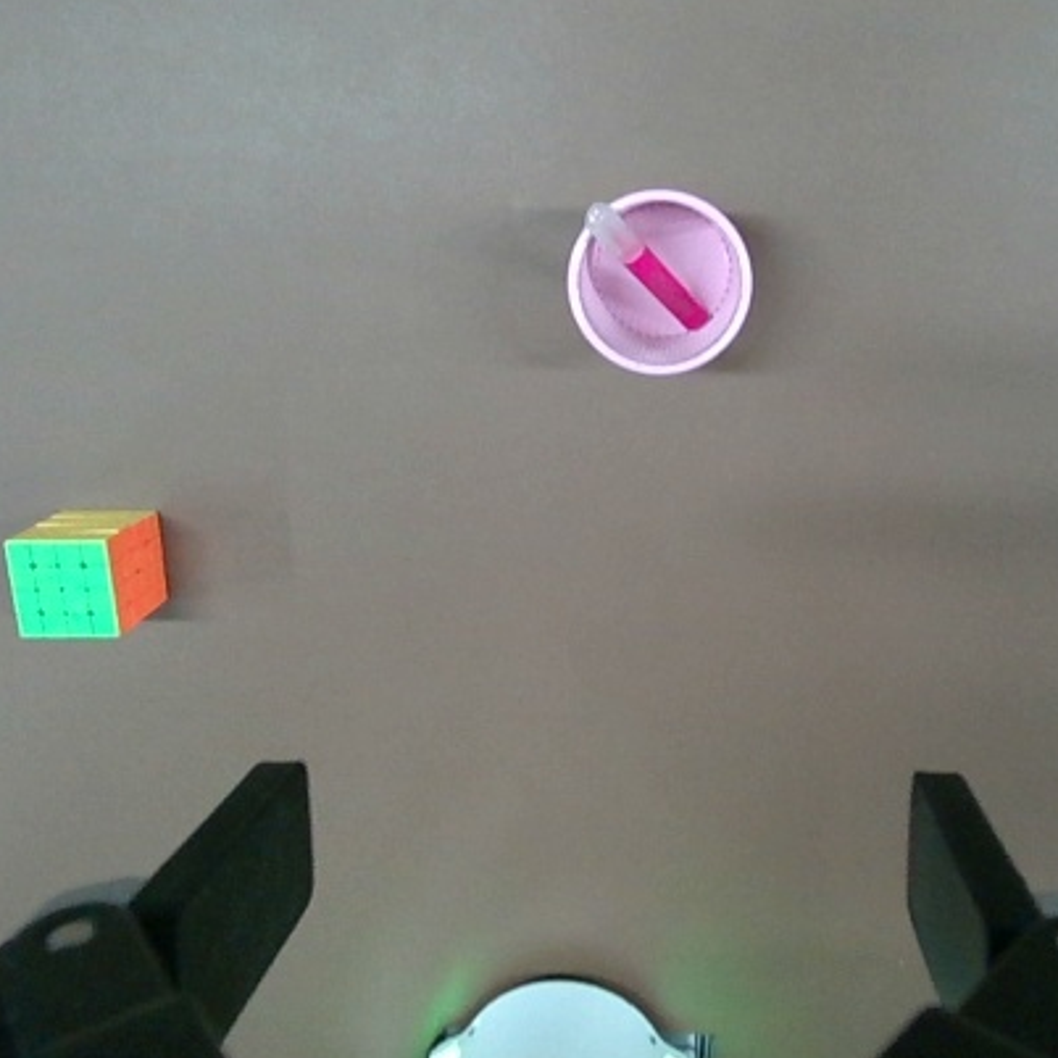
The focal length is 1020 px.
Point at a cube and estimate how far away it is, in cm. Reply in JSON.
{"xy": [82, 567], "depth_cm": 57.5}
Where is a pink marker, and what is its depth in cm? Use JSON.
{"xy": [604, 222], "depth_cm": 48.1}
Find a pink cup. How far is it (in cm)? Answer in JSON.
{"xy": [693, 243], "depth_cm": 58.0}
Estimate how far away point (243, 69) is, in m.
0.569
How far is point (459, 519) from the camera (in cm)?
63.0
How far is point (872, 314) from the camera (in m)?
0.599
